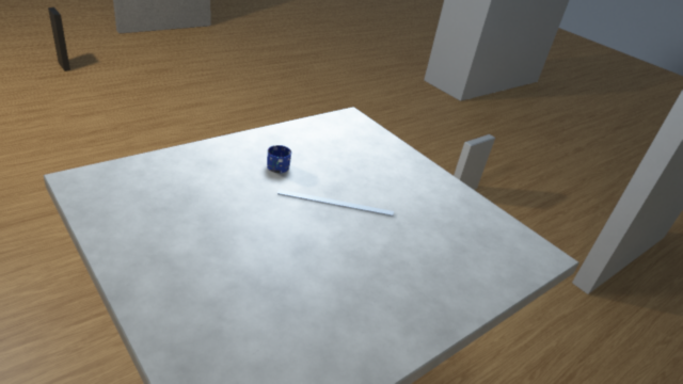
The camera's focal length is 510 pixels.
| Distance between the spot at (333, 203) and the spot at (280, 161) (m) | 0.139 m |
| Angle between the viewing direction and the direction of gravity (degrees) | 55 degrees |
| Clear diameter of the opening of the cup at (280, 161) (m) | 0.045 m |
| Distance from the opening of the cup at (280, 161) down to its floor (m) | 0.031 m |
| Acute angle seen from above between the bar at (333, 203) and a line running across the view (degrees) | 7 degrees |
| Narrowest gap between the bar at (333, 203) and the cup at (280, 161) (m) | 0.060 m |
